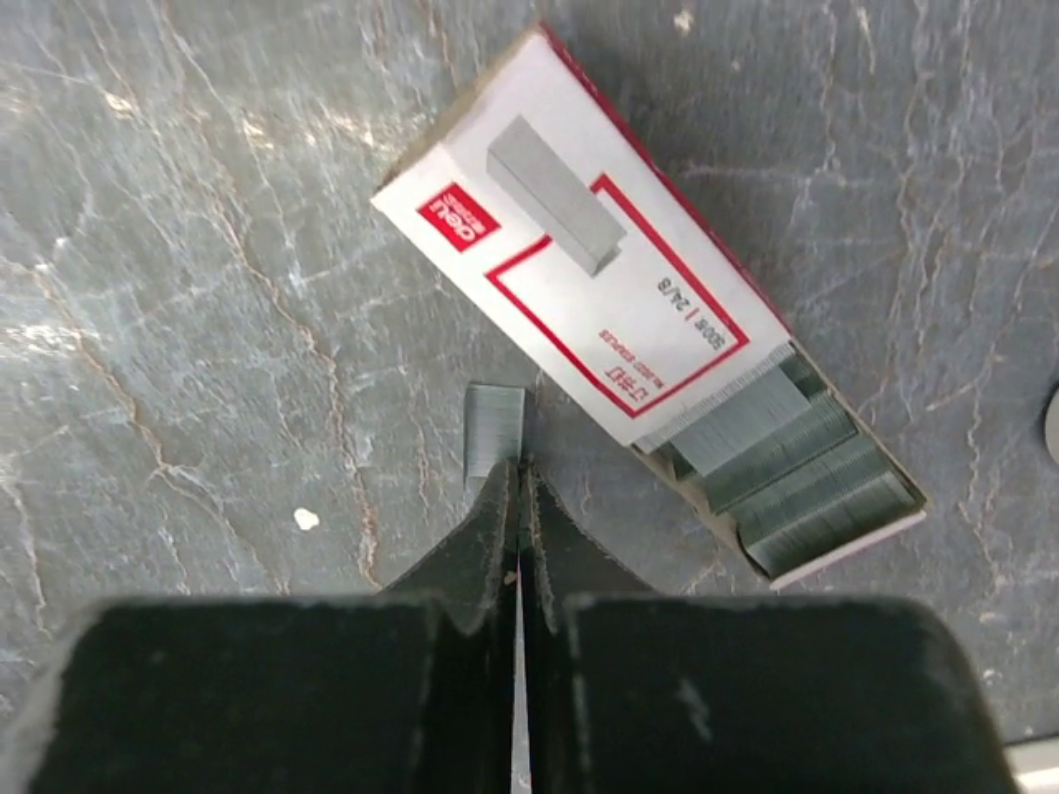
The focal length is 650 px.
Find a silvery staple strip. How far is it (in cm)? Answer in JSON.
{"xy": [523, 164], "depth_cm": 9.4}
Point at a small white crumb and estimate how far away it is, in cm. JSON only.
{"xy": [306, 520], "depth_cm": 16.4}
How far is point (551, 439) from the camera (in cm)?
14.6
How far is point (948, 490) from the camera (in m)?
0.147
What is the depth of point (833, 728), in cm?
3.0
